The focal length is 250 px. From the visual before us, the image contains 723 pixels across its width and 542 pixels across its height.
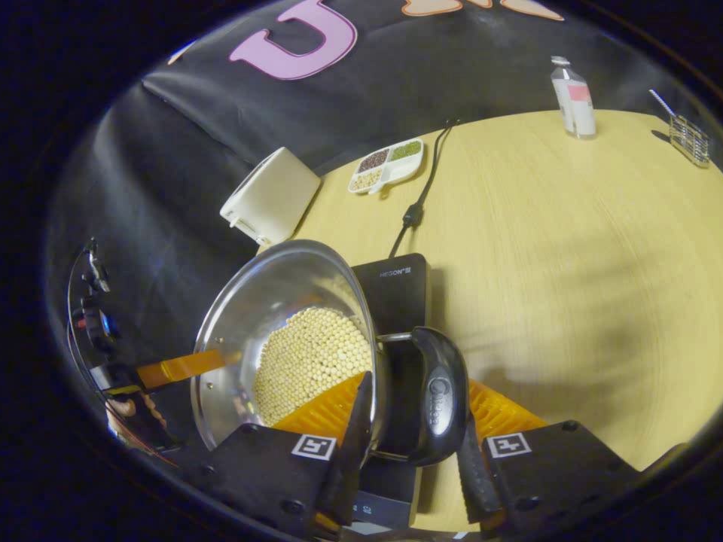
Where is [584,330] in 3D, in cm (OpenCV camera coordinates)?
(19.0, 6.0, 13.7)

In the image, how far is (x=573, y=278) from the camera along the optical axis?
166 millimetres

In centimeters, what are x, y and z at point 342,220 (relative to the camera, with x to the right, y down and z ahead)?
(-3.7, -10.4, 43.8)

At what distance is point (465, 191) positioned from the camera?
1.014 feet

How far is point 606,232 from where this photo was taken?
0.155 metres

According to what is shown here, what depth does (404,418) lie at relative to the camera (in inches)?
5.74

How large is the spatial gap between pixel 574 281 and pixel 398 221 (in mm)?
255

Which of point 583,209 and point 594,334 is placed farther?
point 583,209

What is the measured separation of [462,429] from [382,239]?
0.993 feet

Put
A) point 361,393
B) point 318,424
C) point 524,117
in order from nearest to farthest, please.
point 318,424 < point 361,393 < point 524,117

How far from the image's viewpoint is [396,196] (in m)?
0.389

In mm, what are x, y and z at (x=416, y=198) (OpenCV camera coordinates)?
(83, -131, 358)

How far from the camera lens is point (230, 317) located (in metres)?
0.261

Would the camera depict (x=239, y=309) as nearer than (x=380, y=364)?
No

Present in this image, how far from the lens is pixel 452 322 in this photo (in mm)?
226

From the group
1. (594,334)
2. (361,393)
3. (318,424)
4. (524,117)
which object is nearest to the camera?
(318,424)

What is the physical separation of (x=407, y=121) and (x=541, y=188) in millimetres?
397

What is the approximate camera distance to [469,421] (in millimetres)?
78

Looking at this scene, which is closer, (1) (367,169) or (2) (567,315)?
(2) (567,315)

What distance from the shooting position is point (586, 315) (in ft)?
0.467

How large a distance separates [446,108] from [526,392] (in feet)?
1.997

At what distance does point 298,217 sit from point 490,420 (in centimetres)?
52.7

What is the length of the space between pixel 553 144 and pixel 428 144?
25.9 centimetres
